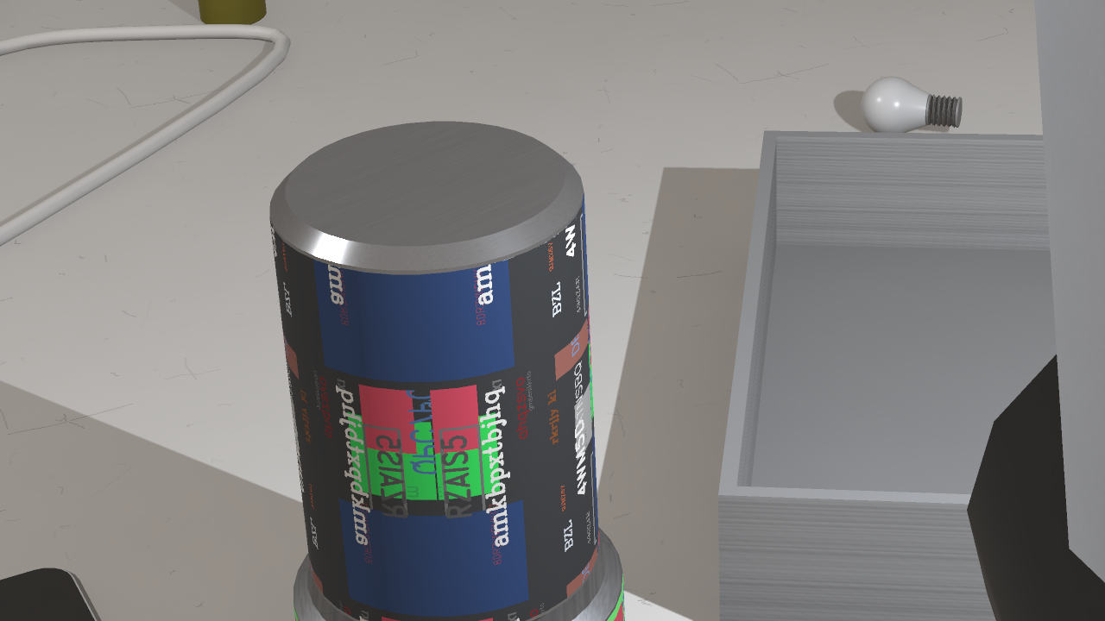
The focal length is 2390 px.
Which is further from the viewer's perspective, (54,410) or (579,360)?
(54,410)

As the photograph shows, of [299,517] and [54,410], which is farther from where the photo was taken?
[54,410]

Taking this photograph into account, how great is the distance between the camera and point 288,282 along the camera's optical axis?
0.552 m

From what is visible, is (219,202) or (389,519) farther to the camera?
(219,202)

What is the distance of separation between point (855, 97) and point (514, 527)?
41.2cm

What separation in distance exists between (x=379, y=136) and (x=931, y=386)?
234 millimetres

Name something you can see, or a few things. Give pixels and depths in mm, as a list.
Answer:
- bulb (906,107): 891 mm

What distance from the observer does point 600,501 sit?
699 millimetres

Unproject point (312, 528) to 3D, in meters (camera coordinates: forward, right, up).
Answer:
(0.590, -0.059, -0.054)

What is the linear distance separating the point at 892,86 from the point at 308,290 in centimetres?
40.0

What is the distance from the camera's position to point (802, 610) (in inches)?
24.98

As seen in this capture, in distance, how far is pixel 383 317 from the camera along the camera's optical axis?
0.537 metres

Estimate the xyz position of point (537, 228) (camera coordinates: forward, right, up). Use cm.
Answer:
(54.1, -0.3, 1.9)

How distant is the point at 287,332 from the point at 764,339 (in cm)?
23.1

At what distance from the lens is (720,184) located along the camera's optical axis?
2.874 ft

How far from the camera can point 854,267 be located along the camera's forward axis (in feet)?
2.656

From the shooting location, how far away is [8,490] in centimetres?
71.8

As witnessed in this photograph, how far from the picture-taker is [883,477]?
2.289ft
